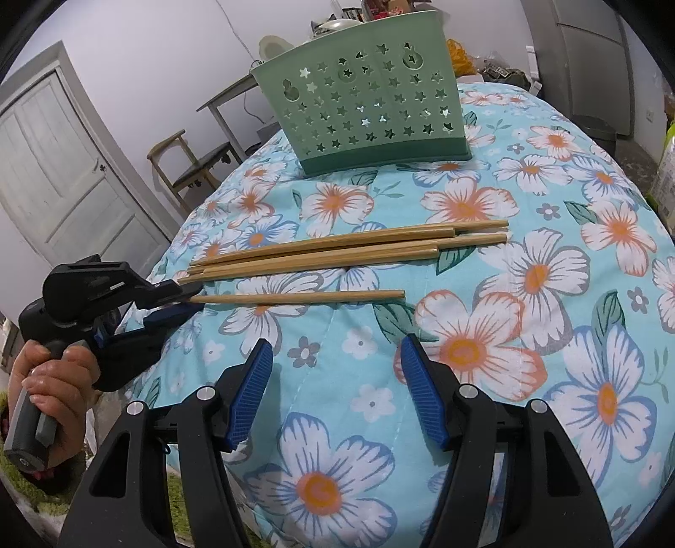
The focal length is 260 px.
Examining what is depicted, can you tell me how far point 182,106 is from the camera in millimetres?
1377

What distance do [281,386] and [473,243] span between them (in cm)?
13.0

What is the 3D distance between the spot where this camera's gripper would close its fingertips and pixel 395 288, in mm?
45

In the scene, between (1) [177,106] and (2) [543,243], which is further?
(1) [177,106]

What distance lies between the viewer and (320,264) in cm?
16.4

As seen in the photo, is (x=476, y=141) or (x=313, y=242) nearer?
(x=313, y=242)

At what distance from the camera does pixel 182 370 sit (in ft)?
0.49

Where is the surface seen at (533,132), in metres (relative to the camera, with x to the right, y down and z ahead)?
(0.199, -0.146, 0.170)

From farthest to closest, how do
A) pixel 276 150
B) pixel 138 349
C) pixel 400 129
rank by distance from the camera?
pixel 276 150, pixel 400 129, pixel 138 349

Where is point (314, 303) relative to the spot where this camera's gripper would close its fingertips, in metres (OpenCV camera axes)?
(-0.013, -0.023, 0.021)

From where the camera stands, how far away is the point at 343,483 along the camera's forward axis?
79 millimetres

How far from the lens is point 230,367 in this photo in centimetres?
9.3

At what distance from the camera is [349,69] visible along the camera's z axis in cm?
16.8

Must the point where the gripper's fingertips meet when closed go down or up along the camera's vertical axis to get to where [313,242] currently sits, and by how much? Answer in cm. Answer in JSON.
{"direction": "up", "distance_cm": 6.1}

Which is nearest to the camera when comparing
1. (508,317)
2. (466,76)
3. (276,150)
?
(508,317)

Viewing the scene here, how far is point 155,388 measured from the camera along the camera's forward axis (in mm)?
151

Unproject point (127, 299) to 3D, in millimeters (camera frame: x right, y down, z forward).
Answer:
(-168, 16, 162)

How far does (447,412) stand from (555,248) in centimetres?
11.4

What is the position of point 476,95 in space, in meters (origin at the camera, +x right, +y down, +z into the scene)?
(0.202, -0.261, 0.258)

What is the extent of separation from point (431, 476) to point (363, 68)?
0.877 ft

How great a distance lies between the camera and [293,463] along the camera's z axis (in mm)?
90

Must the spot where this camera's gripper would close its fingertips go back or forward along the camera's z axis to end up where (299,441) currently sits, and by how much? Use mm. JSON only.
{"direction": "back", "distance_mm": 33}

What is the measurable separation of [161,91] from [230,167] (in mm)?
903

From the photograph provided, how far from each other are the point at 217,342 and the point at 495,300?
0.17 meters

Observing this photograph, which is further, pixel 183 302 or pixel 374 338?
pixel 183 302

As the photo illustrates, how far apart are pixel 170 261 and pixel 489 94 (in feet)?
1.61

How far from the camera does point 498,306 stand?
10.5 centimetres
